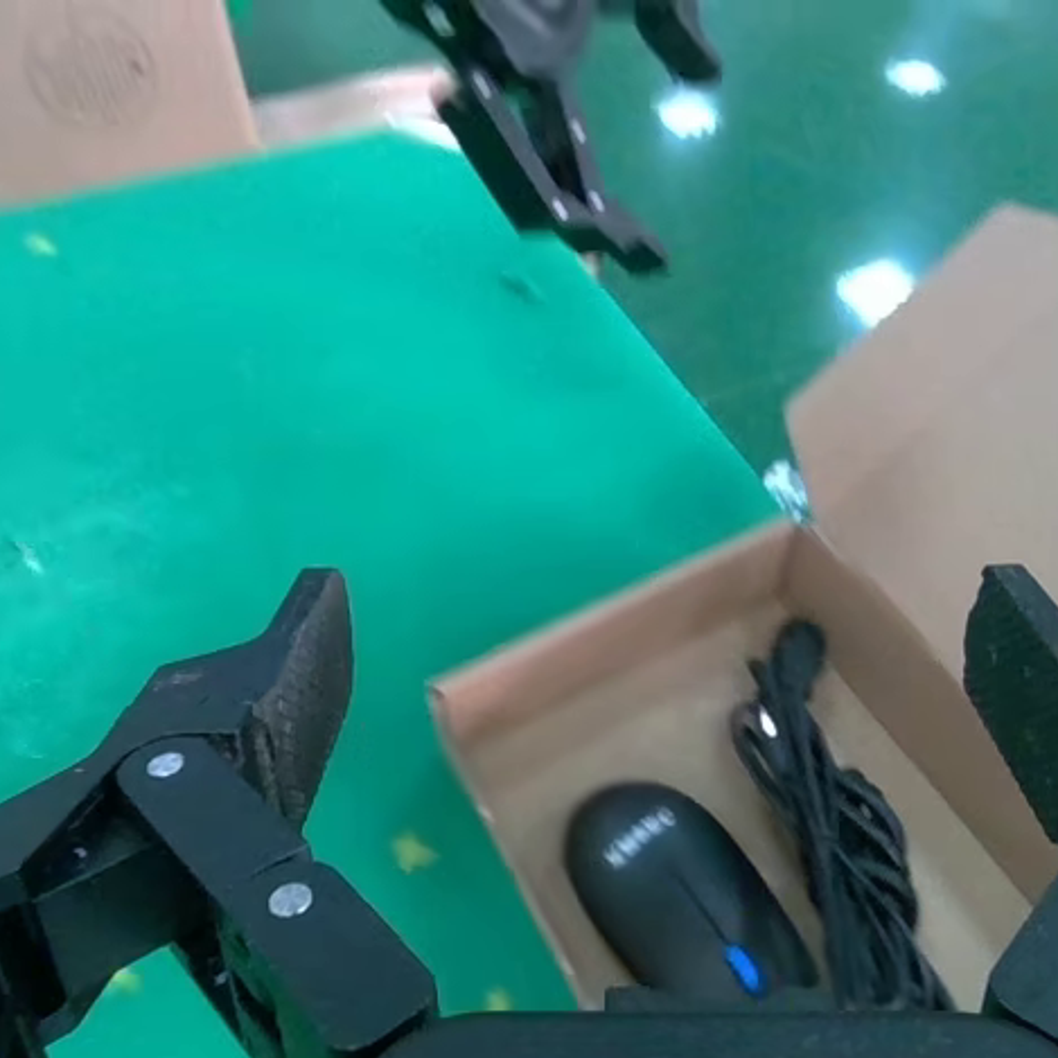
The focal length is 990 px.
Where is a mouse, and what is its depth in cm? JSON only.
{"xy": [698, 930], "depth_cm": 33.5}
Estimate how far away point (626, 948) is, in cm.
34.2
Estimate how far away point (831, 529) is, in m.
0.381
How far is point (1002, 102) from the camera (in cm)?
168.6
